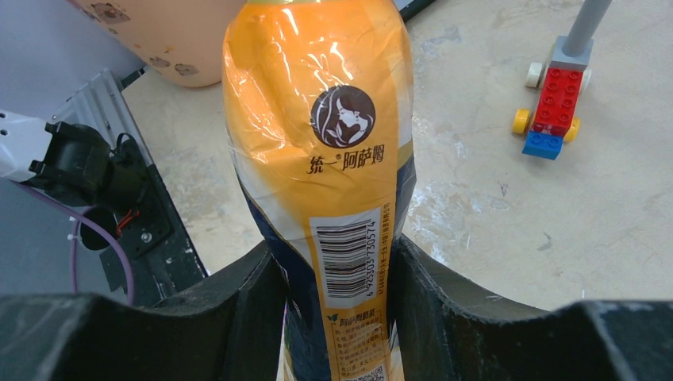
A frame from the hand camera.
From the camera, how far is the point at column 79, row 263?
(1) 50.1 centimetres (2) 71.9 centimetres

(1) 50.1 centimetres

At what distance from the camera does the point at column 510, row 203 appear?
(1) 17.7 centimetres (2) 37.2 centimetres

(2) 37.2 centimetres

How far does the camera sit from the point at column 493, row 164?
(1) 55.1 centimetres (2) 39.1 centimetres

(2) 39.1 centimetres

How far away from the viewer does the point at column 454, row 316 sit?
(1) 6.6 centimetres (2) 12.8 centimetres

(1) 6.6 centimetres

